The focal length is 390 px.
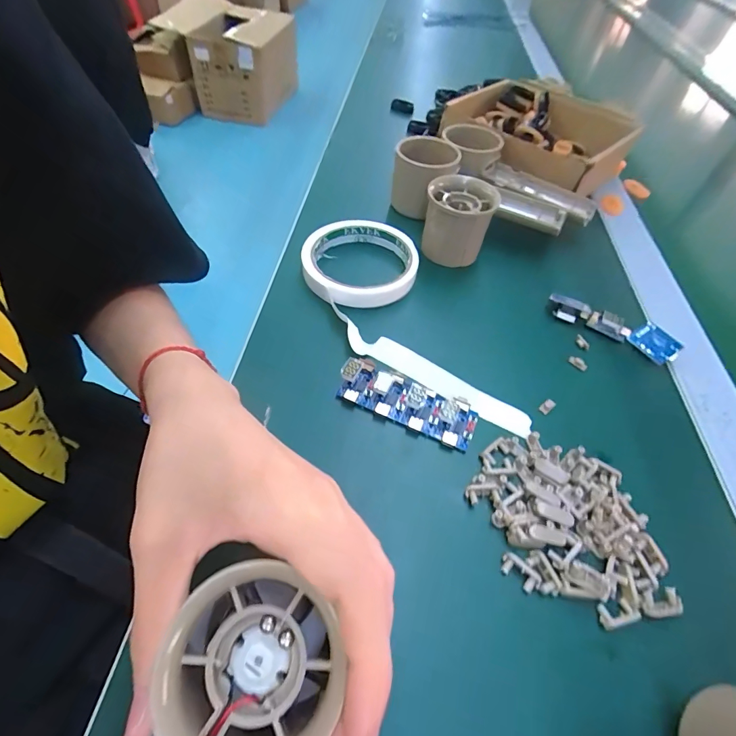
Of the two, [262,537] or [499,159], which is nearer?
[262,537]

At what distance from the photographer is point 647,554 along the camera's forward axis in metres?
0.198

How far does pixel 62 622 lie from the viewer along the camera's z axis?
256 millimetres

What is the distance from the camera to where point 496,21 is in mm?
795

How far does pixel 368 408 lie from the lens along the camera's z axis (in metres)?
0.244

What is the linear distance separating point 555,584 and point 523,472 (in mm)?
56

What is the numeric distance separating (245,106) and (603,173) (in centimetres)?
175.3

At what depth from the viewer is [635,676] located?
172 mm

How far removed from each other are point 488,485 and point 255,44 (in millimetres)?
1881

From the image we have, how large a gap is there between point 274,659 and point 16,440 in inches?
7.29

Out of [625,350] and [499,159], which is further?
[499,159]

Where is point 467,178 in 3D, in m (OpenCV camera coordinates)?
(0.083, -0.157, 0.324)

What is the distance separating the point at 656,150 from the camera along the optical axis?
45.40 inches

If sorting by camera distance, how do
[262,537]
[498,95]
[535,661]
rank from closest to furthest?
[262,537] < [535,661] < [498,95]

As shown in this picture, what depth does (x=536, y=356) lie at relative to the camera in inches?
13.25

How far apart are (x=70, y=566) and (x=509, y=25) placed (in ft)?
3.492

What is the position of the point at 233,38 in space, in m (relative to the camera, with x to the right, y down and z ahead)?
(-0.532, -1.304, 1.543)

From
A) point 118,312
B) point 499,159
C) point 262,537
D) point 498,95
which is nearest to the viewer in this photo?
point 262,537

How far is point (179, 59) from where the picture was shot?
65.04 inches

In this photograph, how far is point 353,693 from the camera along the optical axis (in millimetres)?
114

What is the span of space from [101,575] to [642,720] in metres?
0.310

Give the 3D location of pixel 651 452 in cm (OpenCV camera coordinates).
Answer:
(22.2, 6.6, 30.4)

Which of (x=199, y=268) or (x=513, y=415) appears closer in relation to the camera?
(x=513, y=415)
